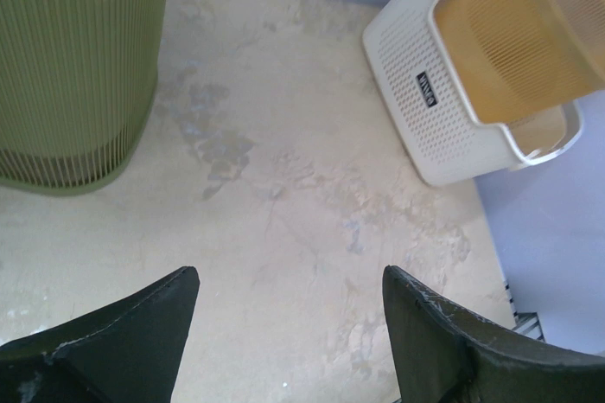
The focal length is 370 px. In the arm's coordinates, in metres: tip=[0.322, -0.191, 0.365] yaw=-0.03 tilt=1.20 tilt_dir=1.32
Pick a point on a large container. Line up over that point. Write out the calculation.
Large container: pixel (49, 60)
Going straight down, the gripper lands at: (156, 305)
Error right in the picture: about -0.111 m
Error up in the picture: about 0.127 m
Picture right, in the arm's axes = (cos(yaw), sin(yaw)) = (cos(-0.03), sin(-0.03)) = (1.000, -0.030)
Picture up, in the arm's axes = (-sin(yaw), cos(yaw)) = (0.030, 1.000)
Move = error right * picture right + error up * picture up = -0.111 * (1.000, -0.030) + 0.127 * (0.030, 1.000) = (-0.107, 0.130) m
Target = tip + move = (0.322, -0.191) + (-0.107, 0.130) = (0.215, -0.061) m
Length of the move = sqrt((-0.107)^2 + 0.130^2) = 0.168 m
Lined up to begin with (within 0.02 m)? 0.168 >= 0.02, so no
